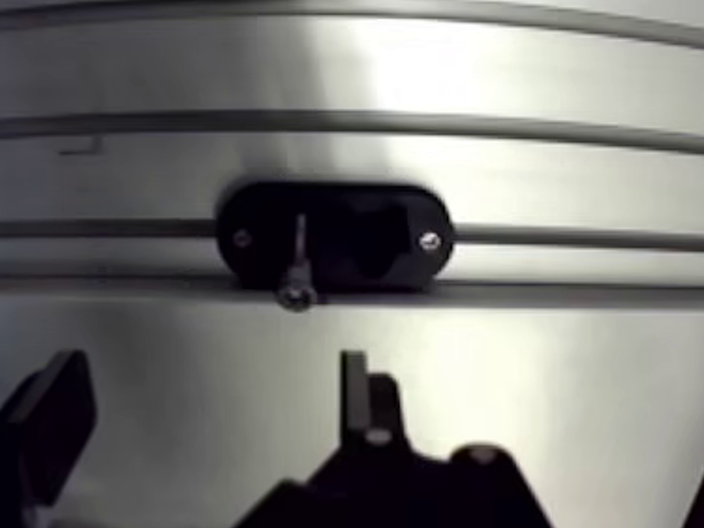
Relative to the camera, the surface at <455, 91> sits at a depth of 295mm.
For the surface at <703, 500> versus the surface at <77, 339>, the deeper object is the surface at <703, 500>.
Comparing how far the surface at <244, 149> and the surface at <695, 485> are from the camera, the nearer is the surface at <244, 149>.
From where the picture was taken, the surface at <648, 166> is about 310mm away.
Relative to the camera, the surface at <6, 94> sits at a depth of 289mm.
